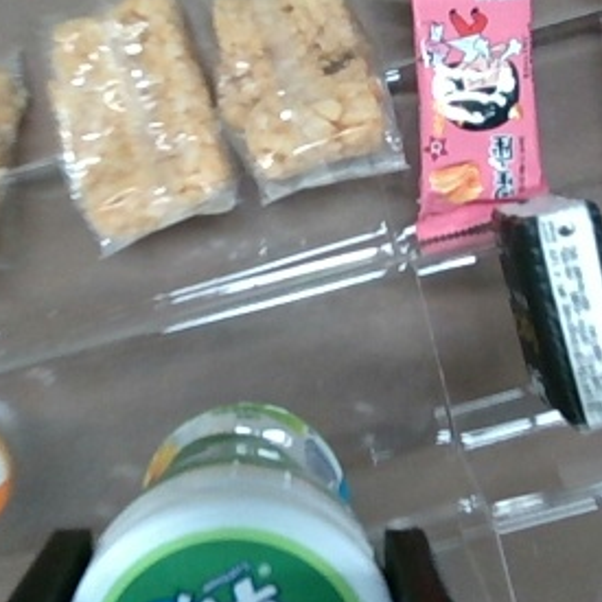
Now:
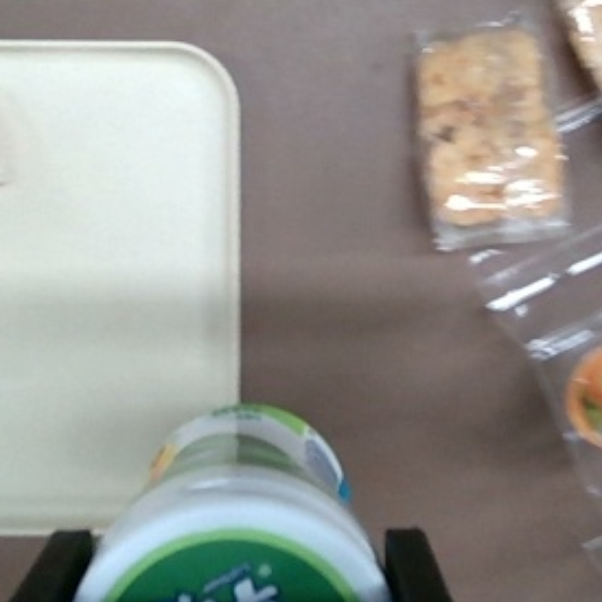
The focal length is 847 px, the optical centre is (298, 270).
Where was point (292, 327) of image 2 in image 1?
out of view
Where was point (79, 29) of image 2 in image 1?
out of view
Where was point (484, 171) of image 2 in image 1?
out of view
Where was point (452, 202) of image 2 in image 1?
out of view
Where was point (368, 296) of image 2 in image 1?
out of view
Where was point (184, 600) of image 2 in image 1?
moved
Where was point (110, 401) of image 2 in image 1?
out of view
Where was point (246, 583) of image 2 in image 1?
moved
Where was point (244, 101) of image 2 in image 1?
out of view
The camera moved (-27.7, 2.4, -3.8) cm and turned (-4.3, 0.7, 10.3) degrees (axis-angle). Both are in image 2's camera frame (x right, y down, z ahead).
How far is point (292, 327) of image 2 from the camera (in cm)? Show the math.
Same point in image 1: out of view, so can't triangulate
Depth by eye ≈ 46.5 cm
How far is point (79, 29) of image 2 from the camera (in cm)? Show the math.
Same point in image 1: out of view, so can't triangulate
Depth by eye ≈ 43.7 cm
